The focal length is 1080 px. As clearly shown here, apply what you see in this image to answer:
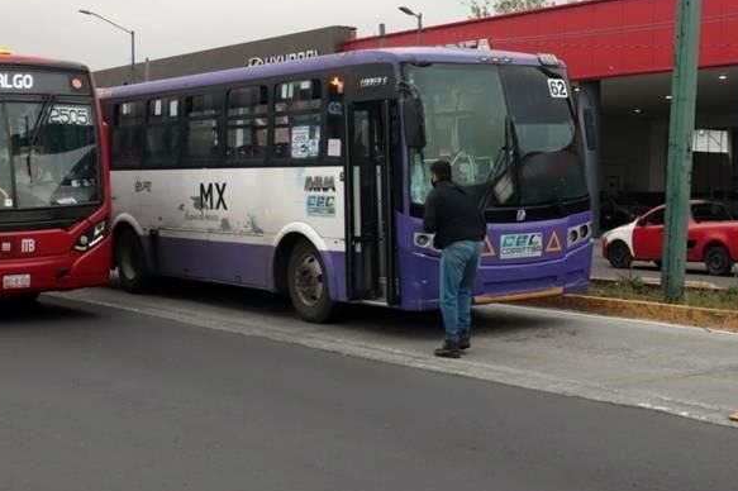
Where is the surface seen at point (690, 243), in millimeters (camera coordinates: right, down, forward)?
(6569, -33, 21812)

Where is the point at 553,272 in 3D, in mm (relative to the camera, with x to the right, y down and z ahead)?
(2031, 299, 11820)

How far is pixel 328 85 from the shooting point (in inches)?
479

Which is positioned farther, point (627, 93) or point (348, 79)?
point (627, 93)

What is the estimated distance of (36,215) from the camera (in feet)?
41.2

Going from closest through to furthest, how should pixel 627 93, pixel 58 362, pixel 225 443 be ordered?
pixel 225 443
pixel 58 362
pixel 627 93

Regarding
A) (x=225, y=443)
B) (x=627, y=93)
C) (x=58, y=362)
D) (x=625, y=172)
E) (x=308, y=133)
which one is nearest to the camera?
(x=225, y=443)

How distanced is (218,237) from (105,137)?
1952 mm

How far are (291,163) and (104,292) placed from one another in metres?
5.49

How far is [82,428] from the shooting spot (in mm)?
7619

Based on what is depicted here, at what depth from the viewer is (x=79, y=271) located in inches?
505

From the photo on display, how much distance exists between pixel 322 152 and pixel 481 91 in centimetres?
200

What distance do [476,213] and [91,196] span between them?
522 centimetres

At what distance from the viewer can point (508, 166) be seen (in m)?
11.4

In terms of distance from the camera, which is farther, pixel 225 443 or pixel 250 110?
pixel 250 110

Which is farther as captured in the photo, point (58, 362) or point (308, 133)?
point (308, 133)

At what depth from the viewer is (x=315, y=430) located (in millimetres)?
7481

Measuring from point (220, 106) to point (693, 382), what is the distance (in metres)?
7.65

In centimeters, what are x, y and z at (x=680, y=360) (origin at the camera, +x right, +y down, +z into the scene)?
(287, 106, 991)

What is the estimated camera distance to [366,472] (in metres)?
6.43

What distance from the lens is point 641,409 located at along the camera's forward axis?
7.98 meters

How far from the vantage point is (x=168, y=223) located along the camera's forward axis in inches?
613

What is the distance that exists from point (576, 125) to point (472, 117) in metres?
1.43
